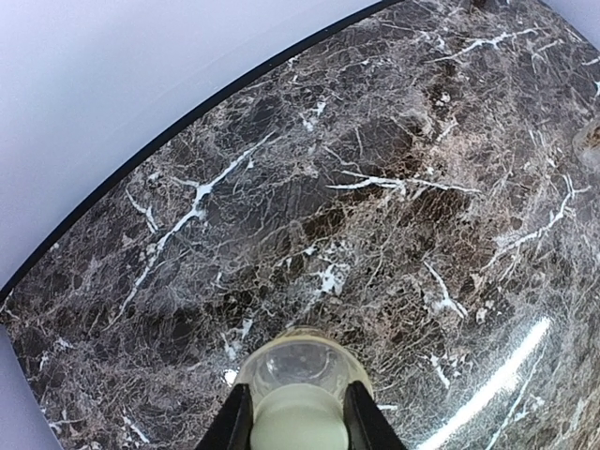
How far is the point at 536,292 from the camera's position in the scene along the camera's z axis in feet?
0.903

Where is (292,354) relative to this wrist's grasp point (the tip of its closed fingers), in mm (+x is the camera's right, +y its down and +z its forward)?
(-3, -2, 30)

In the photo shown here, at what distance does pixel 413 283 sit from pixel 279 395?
0.236 meters

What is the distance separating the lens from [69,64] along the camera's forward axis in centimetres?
21.8

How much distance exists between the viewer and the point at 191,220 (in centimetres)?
32.7

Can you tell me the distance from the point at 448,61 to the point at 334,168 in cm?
23.6

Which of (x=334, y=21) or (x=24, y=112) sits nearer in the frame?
(x=24, y=112)

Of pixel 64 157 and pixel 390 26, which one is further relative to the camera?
pixel 390 26

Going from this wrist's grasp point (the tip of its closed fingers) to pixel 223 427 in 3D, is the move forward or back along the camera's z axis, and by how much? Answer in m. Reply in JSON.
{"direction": "back", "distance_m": 0.026}

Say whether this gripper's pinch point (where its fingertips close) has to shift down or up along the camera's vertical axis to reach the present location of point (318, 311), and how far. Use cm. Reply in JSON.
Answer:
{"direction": "down", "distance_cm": 2.6}

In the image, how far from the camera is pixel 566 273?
27.6cm

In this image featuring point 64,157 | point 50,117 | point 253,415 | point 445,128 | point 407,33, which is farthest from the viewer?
point 407,33

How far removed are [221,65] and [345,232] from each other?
245 millimetres

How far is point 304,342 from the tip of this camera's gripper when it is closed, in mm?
38

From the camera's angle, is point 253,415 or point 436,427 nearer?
point 253,415

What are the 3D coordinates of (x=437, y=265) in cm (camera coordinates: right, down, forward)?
(14.3, 3.9, 29.4)

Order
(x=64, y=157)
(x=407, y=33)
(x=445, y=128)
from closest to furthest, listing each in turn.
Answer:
1. (x=64, y=157)
2. (x=445, y=128)
3. (x=407, y=33)

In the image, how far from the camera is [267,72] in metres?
0.375

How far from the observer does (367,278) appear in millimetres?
297

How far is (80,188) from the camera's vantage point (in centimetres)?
34.1

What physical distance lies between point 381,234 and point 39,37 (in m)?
0.364

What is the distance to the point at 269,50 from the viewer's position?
373mm

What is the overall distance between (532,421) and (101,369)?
480 millimetres

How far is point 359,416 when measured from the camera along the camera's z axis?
0.070m

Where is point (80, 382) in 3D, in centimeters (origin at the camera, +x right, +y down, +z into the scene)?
(-24.6, 18.2, 28.6)

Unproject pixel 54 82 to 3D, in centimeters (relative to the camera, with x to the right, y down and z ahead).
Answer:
(-21.9, -13.2, 22.0)

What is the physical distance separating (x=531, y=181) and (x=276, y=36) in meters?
0.362
